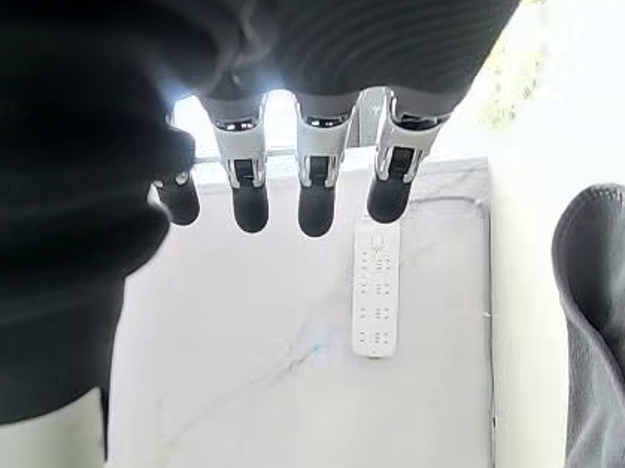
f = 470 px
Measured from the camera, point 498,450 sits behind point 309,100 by 65.2 centimeters.
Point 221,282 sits 81.0 centimeters from the camera.
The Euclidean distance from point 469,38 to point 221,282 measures 75.6 centimeters.
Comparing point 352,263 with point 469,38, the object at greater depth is point 352,263.
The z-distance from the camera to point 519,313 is 65.3 centimeters.
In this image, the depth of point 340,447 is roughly 76.1 centimeters.
